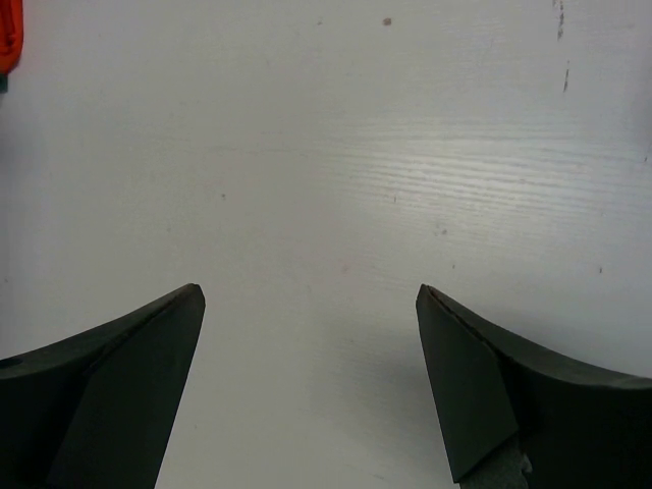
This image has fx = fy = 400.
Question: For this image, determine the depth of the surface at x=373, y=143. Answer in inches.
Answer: 11.2 in.

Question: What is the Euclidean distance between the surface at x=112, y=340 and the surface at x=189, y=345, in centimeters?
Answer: 4.8 cm.

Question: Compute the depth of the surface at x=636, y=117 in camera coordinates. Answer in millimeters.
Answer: 219 mm.

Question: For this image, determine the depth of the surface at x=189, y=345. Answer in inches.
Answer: 5.3 in.

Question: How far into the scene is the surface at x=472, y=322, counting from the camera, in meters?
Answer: 0.105 m.

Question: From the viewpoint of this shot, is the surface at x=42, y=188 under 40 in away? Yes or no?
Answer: Yes.

